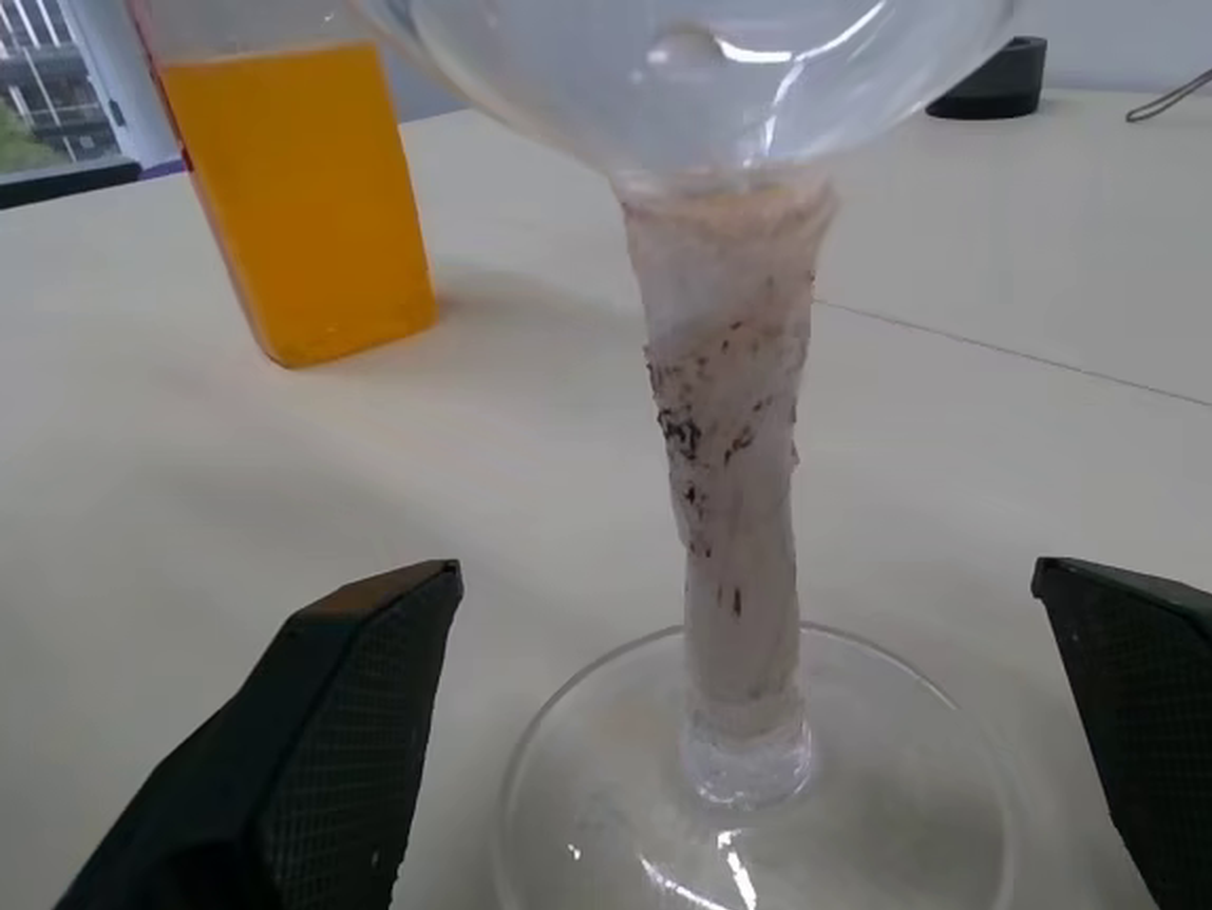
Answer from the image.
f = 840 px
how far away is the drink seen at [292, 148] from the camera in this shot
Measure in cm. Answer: 24.3
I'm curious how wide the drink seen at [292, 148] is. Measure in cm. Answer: 6.0
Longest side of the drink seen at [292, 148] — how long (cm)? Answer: 8.8
